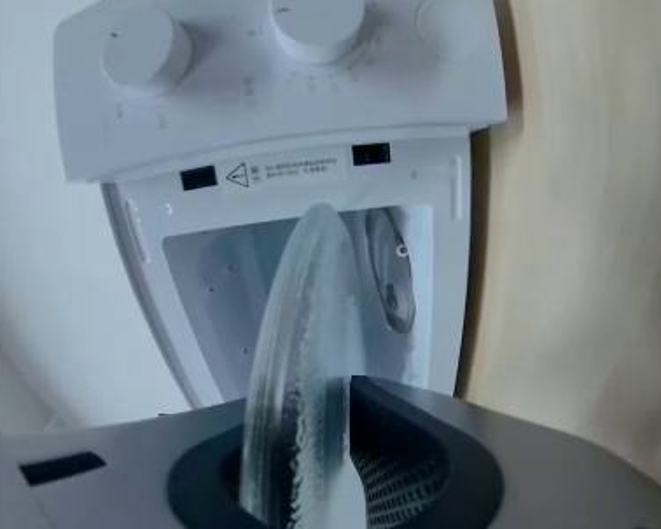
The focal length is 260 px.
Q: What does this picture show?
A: A close-up wrist-camera view of an open appliance that looks like a small washing machine, with a translucent gripper finger in front of it.
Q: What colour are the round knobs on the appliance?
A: White
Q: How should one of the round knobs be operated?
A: Grip its sides and turn gently
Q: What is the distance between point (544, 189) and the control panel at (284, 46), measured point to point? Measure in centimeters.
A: 14.6 centimeters
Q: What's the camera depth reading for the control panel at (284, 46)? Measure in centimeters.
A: 9.2 centimeters
